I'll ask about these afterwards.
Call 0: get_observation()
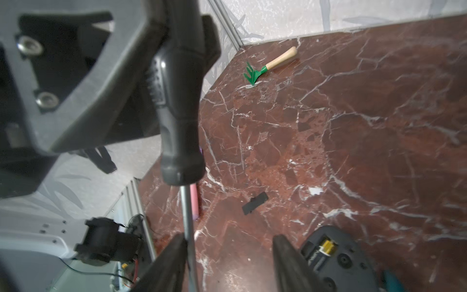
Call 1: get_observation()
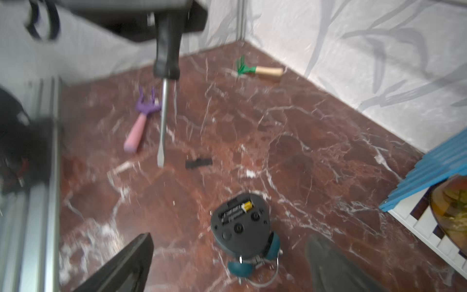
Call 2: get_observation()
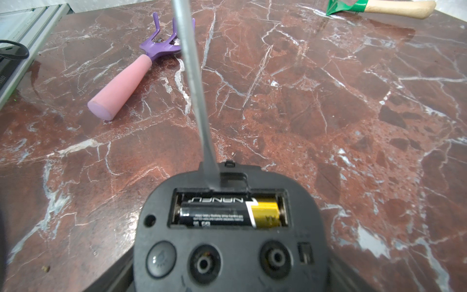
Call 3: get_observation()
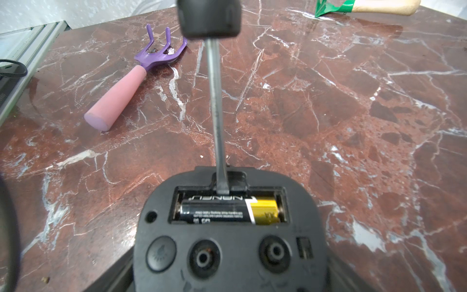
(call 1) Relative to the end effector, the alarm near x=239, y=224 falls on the right.
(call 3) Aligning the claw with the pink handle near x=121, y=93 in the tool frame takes 13 cm to the left and 5 cm up.
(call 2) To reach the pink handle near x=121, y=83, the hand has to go left.
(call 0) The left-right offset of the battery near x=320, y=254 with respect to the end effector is 11 cm to the right.
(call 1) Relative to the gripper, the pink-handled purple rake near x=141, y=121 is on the left.
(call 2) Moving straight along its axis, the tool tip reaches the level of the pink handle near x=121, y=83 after 14 cm.
